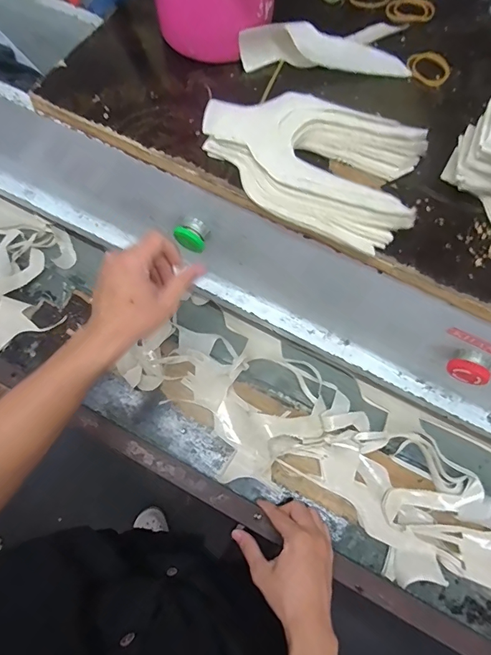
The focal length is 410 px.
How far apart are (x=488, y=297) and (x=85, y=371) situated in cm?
37.1

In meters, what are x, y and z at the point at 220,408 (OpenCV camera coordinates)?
(-0.035, 0.114, 0.585)

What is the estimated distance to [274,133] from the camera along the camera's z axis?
14.31 inches

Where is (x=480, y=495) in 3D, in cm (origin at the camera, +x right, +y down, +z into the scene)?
(30.6, 21.8, 53.9)

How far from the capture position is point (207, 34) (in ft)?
1.304

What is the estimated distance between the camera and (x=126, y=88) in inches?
15.98

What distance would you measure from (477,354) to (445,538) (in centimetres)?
27.4

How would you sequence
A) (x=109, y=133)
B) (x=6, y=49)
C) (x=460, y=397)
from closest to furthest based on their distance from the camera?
(x=109, y=133)
(x=460, y=397)
(x=6, y=49)

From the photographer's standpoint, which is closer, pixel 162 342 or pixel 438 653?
pixel 162 342

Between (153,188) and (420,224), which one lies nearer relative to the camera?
(420,224)

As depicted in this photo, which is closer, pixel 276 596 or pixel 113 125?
pixel 113 125

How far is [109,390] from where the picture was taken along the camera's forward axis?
0.600 metres

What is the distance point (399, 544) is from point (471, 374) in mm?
260

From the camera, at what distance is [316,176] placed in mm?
351

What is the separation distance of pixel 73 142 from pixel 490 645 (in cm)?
92.5

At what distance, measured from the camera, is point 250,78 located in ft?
1.384

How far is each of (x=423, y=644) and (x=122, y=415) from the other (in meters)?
1.290

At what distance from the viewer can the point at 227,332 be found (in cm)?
62.2

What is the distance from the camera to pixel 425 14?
462 mm

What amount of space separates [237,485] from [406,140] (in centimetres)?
45.3

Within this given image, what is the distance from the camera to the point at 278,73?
424 millimetres

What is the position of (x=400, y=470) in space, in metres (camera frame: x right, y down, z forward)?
(0.215, 0.198, 0.577)

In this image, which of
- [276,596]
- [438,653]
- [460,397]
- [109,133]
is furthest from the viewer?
[438,653]
